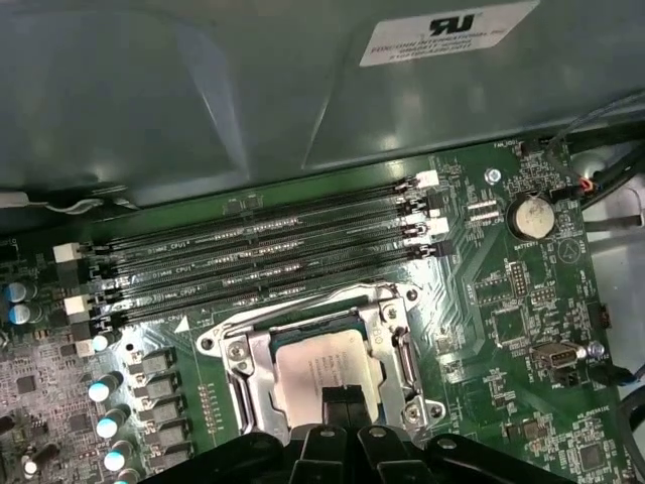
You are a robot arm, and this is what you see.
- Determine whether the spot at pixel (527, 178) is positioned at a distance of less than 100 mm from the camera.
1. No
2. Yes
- 1
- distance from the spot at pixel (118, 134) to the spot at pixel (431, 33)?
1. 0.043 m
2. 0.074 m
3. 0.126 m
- 2
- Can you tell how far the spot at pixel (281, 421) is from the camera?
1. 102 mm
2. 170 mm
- 2
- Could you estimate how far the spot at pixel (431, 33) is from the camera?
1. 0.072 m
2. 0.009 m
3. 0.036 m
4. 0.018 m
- 1
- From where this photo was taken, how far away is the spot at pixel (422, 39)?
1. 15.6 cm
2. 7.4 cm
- 2
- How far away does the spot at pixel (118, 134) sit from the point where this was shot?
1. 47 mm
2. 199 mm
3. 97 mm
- 3
